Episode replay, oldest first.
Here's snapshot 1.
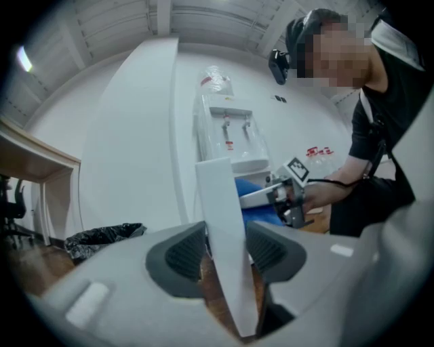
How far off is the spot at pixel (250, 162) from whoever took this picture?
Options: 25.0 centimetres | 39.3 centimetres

39.3 centimetres

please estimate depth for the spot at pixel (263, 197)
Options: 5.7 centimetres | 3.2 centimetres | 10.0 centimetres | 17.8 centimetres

17.8 centimetres

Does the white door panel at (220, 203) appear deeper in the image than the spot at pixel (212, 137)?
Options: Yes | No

No

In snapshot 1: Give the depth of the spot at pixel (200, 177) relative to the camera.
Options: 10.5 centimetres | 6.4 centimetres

10.5 centimetres

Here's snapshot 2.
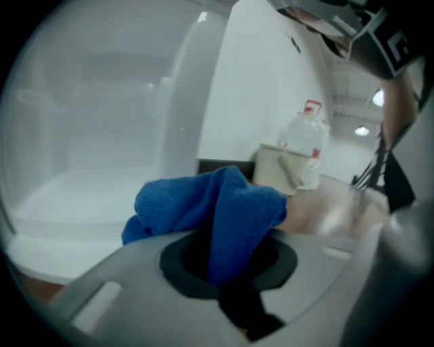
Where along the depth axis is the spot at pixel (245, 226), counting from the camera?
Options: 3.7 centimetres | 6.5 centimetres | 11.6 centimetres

6.5 centimetres

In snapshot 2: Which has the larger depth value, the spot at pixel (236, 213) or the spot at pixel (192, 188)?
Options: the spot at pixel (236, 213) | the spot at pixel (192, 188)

the spot at pixel (192, 188)

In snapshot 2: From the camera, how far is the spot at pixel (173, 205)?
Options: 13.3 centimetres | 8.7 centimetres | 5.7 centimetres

8.7 centimetres

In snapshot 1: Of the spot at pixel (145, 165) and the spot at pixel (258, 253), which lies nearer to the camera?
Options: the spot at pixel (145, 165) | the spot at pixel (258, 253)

the spot at pixel (258, 253)

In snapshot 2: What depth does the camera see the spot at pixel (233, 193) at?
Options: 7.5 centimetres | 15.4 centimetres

7.5 centimetres

